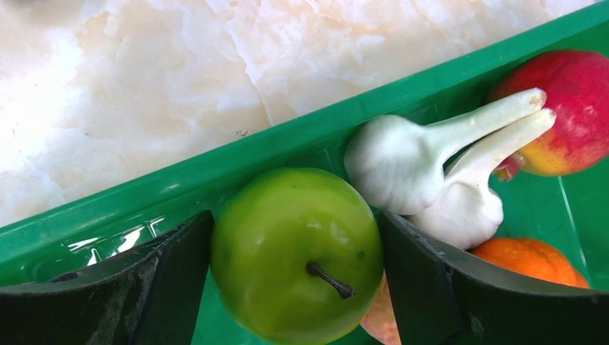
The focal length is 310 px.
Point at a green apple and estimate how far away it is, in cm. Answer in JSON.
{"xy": [294, 251], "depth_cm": 11.0}
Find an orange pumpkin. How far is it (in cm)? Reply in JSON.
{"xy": [531, 259], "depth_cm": 17.7}
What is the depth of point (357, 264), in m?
0.114
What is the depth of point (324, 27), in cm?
19.2
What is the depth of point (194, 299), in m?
0.118
